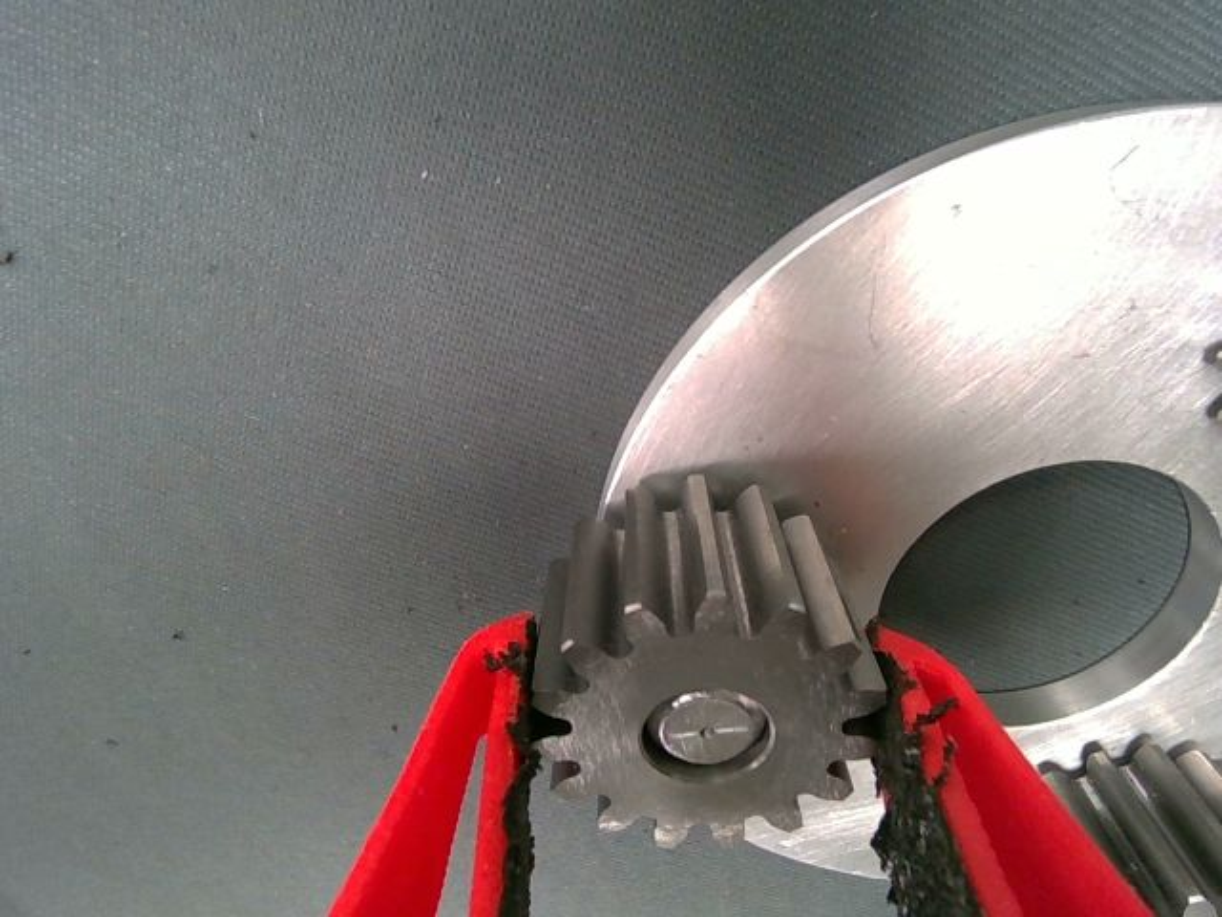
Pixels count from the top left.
[INFO] width across the gear seen at x=707, y=667 (inches): 1.4
[INFO] the gear seen at x=707, y=667 depth (inches): 3.2
